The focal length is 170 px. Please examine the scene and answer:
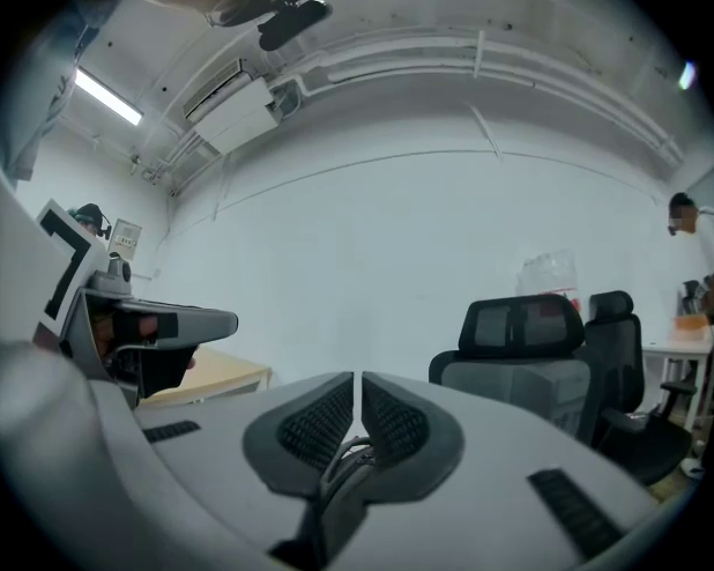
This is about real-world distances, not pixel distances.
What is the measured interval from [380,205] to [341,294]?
1.766 ft

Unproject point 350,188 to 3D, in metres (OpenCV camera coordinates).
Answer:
(-0.039, -0.599, 1.003)

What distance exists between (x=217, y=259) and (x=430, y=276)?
5.412 feet

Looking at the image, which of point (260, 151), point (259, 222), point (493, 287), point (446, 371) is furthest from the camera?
point (260, 151)

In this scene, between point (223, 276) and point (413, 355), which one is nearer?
point (413, 355)

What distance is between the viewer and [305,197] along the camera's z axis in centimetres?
109.9

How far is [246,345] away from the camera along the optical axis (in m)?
1.017

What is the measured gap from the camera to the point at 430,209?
837 mm

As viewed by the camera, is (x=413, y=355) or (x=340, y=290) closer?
(x=413, y=355)

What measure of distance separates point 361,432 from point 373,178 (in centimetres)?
138.3

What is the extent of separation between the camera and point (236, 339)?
3.464ft

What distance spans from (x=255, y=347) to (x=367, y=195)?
116.3cm

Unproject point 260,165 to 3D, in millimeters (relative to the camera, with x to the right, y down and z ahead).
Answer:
(-938, -1169, 1381)

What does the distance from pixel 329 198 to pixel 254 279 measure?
73.4 cm

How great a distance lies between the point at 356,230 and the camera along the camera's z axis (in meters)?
0.934

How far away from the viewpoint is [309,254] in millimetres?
993

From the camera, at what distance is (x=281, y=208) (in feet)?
3.760

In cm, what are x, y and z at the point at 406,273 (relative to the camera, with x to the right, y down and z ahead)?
(23.4, -5.8, 81.5)

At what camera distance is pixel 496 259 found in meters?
0.698

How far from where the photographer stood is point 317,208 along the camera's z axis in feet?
3.430

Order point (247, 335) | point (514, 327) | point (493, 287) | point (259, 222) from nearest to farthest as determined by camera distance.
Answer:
1. point (514, 327)
2. point (493, 287)
3. point (247, 335)
4. point (259, 222)

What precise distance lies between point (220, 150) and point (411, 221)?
2.191 m

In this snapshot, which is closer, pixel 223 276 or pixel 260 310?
pixel 260 310
